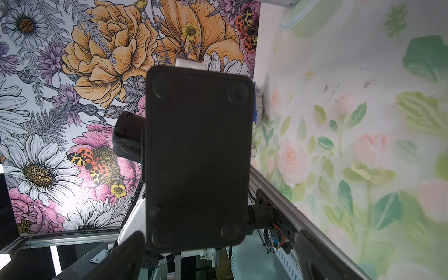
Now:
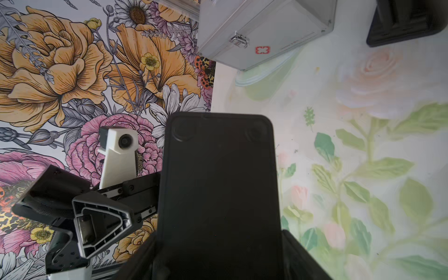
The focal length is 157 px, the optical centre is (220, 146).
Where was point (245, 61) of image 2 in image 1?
out of view
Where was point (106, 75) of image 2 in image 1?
[154, 52]
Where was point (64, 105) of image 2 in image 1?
[125, 83]
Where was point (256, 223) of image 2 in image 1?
moved
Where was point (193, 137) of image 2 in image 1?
moved
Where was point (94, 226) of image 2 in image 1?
moved
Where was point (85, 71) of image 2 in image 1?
[137, 50]
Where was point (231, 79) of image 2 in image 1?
[276, 26]
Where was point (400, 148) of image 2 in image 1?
out of view
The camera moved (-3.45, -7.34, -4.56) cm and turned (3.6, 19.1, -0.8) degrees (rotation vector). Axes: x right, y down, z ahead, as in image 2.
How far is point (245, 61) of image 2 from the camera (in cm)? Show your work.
In image 1: out of view, so can't triangulate
Depth by eye ≈ 42.5 cm
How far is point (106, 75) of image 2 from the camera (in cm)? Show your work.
In image 1: (154, 52)
Lens distortion: small, but non-square pixels can throw off triangulation
Depth by eye ≈ 54.3 cm
